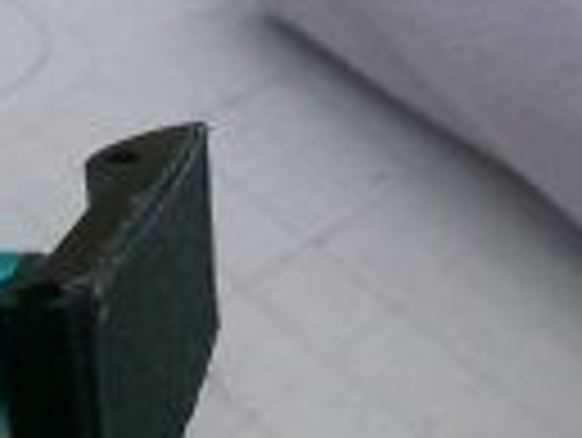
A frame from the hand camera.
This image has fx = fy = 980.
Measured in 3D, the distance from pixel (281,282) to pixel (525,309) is 5.1 cm.
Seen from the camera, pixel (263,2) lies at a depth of 27.0 cm.
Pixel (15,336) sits 7.1 cm from the camera.
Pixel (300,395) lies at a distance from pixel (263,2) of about 12.8 cm.
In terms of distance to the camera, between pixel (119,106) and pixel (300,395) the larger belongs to pixel (119,106).
